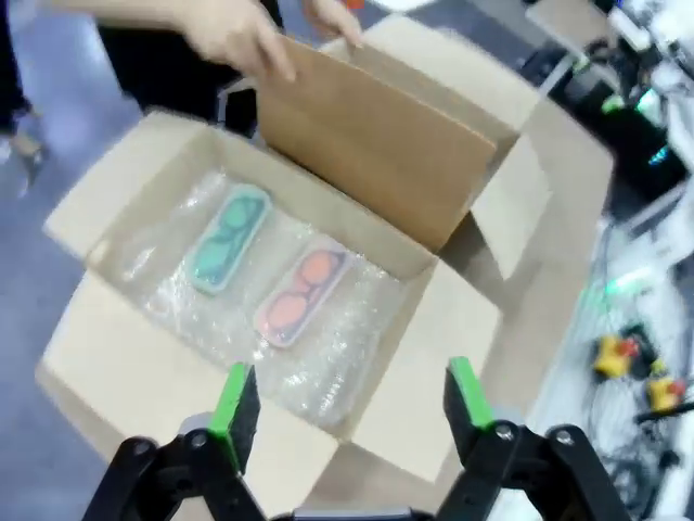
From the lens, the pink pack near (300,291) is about 0.54 metres away.
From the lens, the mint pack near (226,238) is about 0.51 metres away.
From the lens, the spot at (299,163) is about 0.57 metres away.
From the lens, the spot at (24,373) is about 1.04 metres away.
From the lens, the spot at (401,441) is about 0.38 metres away.
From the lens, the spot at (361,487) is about 0.45 metres away.
